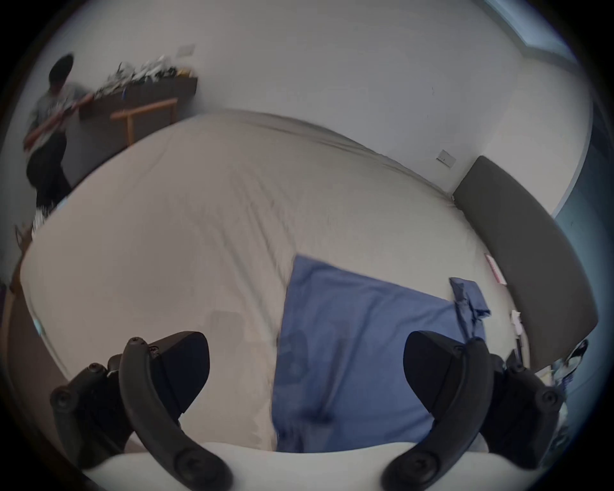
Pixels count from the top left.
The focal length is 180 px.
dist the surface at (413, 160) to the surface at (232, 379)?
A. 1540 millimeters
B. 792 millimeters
A.

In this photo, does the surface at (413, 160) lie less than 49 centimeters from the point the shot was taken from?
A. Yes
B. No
B.

